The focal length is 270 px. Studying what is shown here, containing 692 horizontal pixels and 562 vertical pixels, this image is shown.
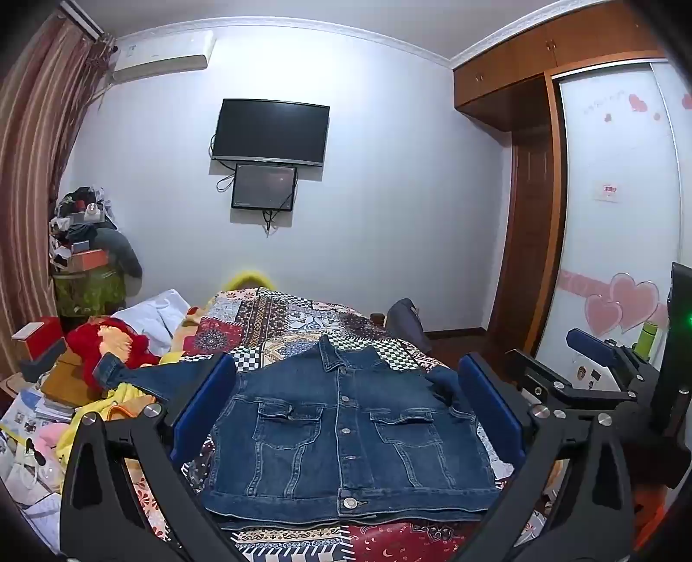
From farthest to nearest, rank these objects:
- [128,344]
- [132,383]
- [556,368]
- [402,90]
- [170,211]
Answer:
[402,90]
[170,211]
[556,368]
[128,344]
[132,383]

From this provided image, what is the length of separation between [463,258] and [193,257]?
217.0cm

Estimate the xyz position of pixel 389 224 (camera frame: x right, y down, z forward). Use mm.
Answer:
(319, -406, 1931)

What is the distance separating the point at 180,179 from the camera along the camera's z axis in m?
1.461

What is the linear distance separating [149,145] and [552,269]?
265.3 centimetres

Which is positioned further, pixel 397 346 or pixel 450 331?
pixel 450 331

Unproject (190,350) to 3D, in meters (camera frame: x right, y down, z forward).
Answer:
(-0.473, 0.218, 0.683)

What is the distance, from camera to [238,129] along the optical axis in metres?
1.435

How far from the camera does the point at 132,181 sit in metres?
1.344

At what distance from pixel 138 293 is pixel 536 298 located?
3132 millimetres

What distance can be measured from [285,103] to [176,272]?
54.42 inches

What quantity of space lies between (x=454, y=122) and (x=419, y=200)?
2.729 ft

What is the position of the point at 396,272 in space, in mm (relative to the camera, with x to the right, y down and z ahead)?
(383, -48, 2038)

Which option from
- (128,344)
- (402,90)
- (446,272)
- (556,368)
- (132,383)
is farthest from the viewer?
(446,272)

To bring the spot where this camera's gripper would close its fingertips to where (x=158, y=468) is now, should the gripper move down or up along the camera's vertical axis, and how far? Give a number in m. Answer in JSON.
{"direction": "down", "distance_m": 0.019}

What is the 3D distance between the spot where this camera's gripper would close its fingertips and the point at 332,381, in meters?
0.508

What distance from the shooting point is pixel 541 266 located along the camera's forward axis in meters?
1.741

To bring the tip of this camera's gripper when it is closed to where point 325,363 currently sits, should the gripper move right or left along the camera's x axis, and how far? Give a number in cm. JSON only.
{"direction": "left", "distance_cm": 5.2}

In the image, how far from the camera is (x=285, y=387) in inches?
21.48

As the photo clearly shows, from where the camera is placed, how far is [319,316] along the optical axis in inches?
41.59

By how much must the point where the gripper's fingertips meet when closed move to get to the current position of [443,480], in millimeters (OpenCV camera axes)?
(139, 255, 149)

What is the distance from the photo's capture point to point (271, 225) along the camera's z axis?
171.5 centimetres

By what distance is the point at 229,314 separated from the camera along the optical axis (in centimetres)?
88.9

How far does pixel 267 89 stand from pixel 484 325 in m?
2.831

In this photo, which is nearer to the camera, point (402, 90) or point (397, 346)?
point (397, 346)

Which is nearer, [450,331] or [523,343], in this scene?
[523,343]

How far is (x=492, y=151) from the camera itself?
80.32 inches
